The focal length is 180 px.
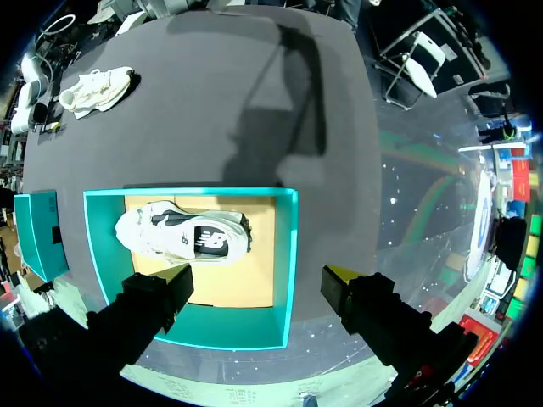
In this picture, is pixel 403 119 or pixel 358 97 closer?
pixel 358 97

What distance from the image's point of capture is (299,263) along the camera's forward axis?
0.395 metres

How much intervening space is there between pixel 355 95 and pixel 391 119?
1.276 meters

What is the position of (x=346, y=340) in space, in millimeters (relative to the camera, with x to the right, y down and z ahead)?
(832, 1407, 1290)

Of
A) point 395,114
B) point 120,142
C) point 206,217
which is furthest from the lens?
point 395,114

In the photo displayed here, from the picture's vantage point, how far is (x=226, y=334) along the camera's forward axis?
0.288 m

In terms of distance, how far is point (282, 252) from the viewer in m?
0.297

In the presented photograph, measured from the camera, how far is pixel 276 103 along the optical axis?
0.356m

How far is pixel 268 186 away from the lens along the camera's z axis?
372mm

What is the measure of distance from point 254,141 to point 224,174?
0.092 m

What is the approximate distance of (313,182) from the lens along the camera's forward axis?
381 mm

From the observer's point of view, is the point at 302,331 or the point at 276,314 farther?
the point at 302,331

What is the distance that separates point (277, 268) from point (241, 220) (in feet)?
0.391

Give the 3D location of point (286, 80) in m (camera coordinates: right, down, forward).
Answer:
(0.050, -0.291, 0.353)

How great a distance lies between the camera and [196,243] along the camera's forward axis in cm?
31.5

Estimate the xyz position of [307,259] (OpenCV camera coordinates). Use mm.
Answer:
(98, 133, 396)

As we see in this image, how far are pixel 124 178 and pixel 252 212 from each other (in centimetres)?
32.5

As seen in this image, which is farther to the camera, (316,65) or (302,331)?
(302,331)

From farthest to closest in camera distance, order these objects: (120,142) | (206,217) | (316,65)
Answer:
(316,65), (120,142), (206,217)

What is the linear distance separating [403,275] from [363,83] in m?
1.837

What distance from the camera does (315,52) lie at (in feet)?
1.149

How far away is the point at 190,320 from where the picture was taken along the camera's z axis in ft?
1.024

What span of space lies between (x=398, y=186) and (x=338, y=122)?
1.289 m
